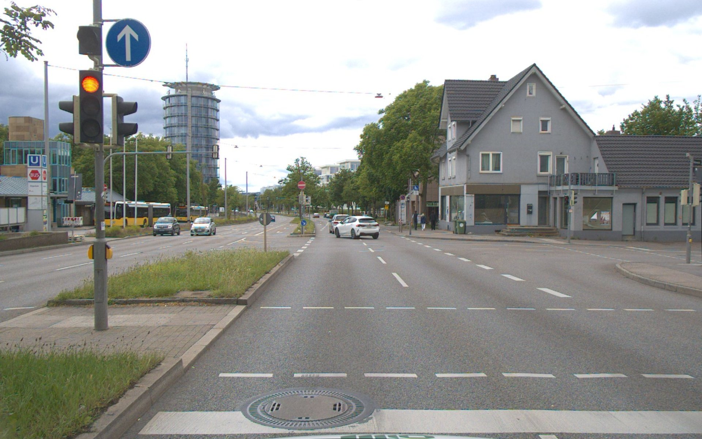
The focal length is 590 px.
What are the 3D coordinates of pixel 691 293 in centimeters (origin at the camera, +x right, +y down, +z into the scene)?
(713, 156, 1256)

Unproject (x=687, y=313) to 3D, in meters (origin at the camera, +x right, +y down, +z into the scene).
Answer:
(5.47, 1.54, 9.77)

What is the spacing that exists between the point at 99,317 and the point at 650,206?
1591 inches

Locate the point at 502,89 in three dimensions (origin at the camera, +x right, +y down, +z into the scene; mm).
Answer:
(11973, -9873, 48564)

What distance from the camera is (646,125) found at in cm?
5097

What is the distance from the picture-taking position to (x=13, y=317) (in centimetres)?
879

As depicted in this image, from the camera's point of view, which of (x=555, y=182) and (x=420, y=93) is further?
(x=420, y=93)

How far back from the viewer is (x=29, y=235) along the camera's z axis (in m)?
29.4

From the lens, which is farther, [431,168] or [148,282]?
[431,168]

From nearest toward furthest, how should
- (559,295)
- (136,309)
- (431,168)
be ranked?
1. (136,309)
2. (559,295)
3. (431,168)

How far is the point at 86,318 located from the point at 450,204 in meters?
43.4

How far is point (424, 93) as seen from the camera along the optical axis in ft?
203

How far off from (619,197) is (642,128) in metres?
14.8

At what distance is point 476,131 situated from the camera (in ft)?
142

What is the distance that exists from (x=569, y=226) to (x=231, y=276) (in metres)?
30.7

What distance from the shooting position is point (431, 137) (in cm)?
5989

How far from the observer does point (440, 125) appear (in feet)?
168

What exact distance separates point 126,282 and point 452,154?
1611 inches

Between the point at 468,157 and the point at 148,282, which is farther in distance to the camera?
the point at 468,157

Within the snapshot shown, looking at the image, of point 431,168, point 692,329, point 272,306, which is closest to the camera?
point 692,329

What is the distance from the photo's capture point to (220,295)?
9862mm

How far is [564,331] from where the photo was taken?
26.3 feet

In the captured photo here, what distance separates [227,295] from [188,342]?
3.01 metres
